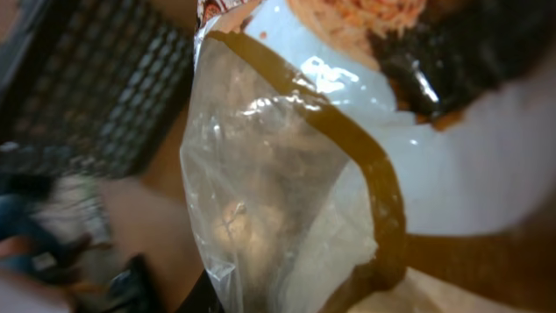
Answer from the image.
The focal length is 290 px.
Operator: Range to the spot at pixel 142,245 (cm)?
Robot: ~55.7 cm
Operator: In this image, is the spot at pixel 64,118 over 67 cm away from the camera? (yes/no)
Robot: no
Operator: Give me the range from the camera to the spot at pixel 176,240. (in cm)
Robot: ~50.2 cm
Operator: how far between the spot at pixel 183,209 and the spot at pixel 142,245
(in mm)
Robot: ~132 mm
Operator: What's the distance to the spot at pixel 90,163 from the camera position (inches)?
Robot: ~21.4 in
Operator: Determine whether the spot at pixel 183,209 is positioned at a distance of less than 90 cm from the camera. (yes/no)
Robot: yes
